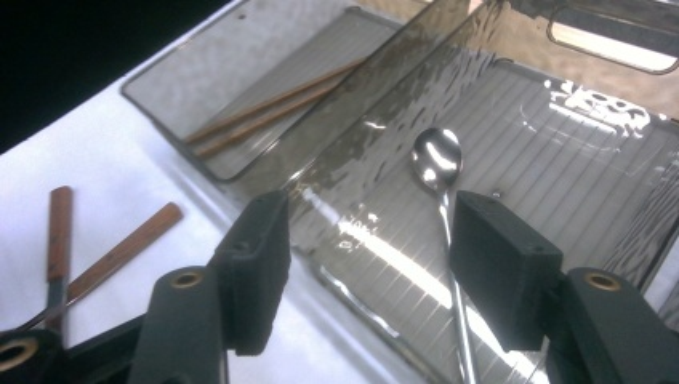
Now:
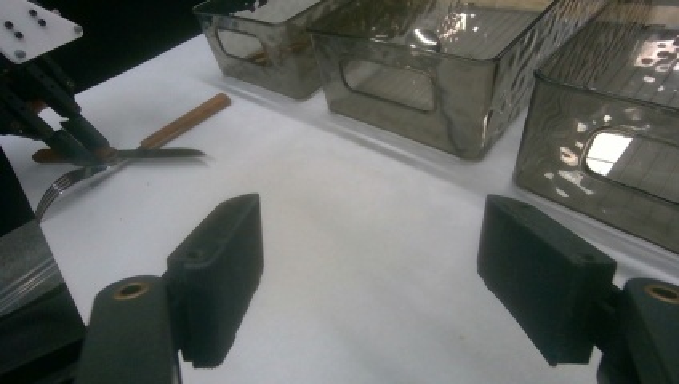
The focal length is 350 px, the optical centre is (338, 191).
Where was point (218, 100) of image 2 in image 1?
[165, 217]
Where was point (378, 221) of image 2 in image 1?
out of view
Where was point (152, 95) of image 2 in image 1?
[89, 176]
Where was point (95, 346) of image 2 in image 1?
on the gripper
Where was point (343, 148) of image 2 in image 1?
[317, 349]
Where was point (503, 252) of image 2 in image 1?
on the gripper
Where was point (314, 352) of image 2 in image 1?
out of view
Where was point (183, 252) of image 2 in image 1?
on the gripper
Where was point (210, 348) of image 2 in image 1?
on the gripper
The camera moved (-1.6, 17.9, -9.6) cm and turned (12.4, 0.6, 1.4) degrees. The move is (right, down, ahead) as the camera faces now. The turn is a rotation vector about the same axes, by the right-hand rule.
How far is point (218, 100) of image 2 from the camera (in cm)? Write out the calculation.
Same point in image 1: (165, 217)
Lens distortion: small
Without the rotation = (165, 217) rotated by (-12.4, -0.6, -1.4) degrees = (155, 301)
Disparity in y = 301 − 100 = 201 px
Pixels from centre = 301 − 191 = 110 px
Depth = (focal length × move down − pixels from centre × move ahead) ÷ disparity = (350 × 17.9 − 110 × (-9.6)) ÷ 201 = (6265 − (-1056)) ÷ 201 = 7321 ÷ 201 = 36.4 cm
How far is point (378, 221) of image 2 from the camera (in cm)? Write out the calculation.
Same point in image 1: out of view, so can't triangulate
Estimated depth ≈ 22.7 cm
